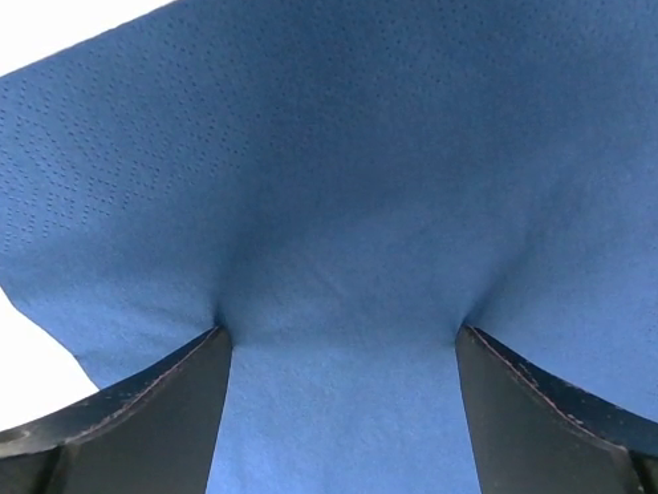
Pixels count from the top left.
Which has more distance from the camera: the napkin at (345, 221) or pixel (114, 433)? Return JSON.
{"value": "napkin at (345, 221)"}
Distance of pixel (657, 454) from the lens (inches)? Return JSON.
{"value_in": 2.4}
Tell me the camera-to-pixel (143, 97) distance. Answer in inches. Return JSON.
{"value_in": 4.5}
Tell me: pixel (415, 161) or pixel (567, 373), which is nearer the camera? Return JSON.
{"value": "pixel (415, 161)"}
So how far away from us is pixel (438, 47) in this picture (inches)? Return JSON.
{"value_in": 4.4}
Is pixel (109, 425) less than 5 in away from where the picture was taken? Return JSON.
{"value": true}
